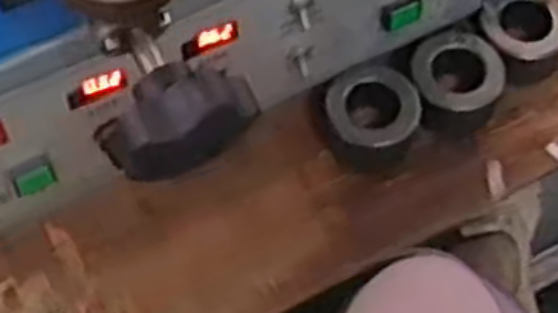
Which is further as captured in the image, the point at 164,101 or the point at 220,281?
the point at 220,281

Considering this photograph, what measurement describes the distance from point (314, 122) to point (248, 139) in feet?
0.181

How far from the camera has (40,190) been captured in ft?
1.995

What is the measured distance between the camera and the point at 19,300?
0.646 meters

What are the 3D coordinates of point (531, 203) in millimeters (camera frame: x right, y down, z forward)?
(241, 45, 1015)

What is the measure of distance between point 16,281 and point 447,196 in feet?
0.936

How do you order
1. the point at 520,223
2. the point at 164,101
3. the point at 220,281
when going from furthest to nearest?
1. the point at 520,223
2. the point at 220,281
3. the point at 164,101

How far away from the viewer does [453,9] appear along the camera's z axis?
679mm

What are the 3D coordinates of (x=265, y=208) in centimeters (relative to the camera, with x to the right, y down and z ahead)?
(-0.9, 3.3, 66.7)

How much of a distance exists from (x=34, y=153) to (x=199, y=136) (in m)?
0.200

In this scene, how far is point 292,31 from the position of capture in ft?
2.045

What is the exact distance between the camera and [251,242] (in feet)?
2.170

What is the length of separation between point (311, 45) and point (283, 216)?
0.366ft

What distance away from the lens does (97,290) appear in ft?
2.143

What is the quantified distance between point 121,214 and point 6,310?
9.2 cm

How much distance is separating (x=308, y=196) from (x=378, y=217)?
1.90 inches

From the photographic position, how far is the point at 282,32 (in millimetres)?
623

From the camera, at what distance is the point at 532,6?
2.356ft

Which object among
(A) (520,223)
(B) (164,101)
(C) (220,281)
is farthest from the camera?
(A) (520,223)

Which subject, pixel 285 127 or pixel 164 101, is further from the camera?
pixel 285 127

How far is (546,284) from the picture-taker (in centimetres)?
135.4

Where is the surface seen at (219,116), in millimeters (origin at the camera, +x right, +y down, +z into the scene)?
(-25, -16, 430)

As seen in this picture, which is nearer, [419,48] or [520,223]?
[419,48]
